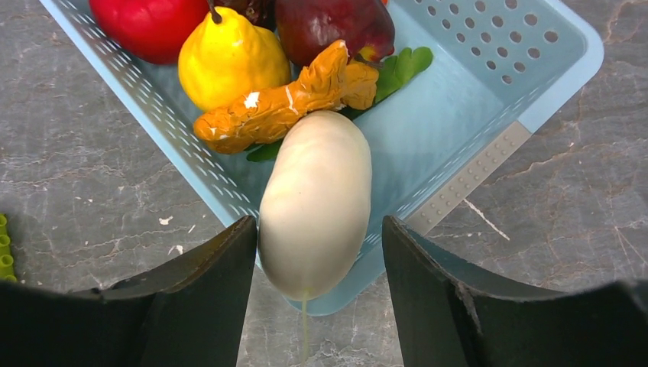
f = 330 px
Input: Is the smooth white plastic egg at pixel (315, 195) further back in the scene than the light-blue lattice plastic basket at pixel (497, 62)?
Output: no
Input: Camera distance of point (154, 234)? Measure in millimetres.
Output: Point (154, 234) sits about 251 mm away.
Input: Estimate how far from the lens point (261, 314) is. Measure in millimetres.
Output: I'd estimate 236 mm.
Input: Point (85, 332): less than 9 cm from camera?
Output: yes
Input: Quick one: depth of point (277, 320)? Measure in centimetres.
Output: It's 23.5 cm away.
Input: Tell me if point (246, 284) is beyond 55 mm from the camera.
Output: yes
